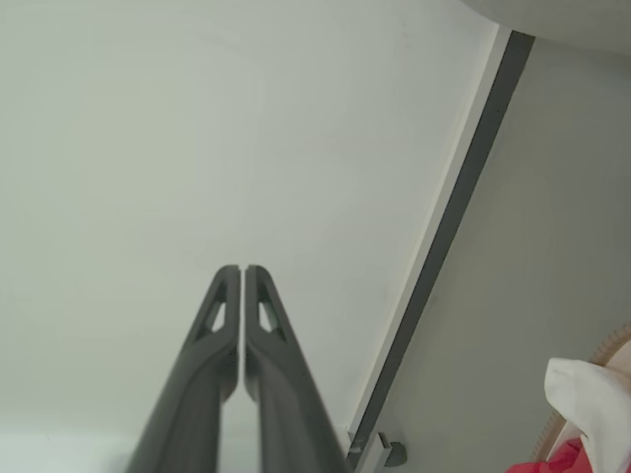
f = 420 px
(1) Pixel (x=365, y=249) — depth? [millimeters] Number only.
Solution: 835
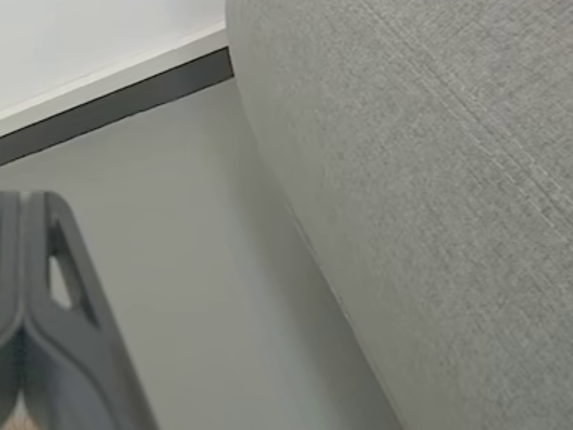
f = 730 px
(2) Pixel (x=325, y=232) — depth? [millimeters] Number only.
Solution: 413
